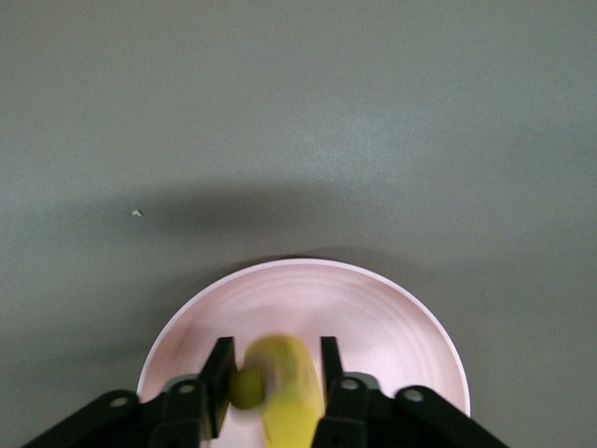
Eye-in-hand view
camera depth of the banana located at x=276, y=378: 15.7 cm
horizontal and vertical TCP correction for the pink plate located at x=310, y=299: 1.7 cm to the right, 0.8 cm up
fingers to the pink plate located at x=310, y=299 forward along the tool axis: 5.9 cm
